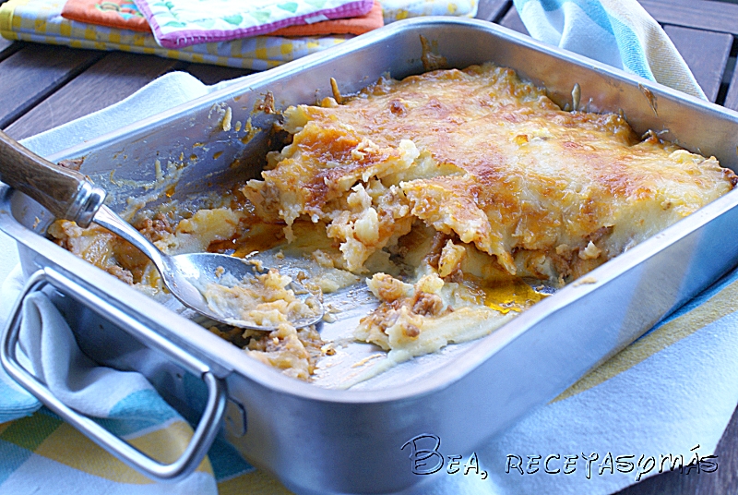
What's the camera depth reading for the spoon shaft at pixel 129,235? Report lengths in meters. Leave out the unit.
Answer:
0.565
Quick check: width of the spoon shaft at pixel 129,235? Report lengths in meters. Leave out the unit.
Answer:
0.007
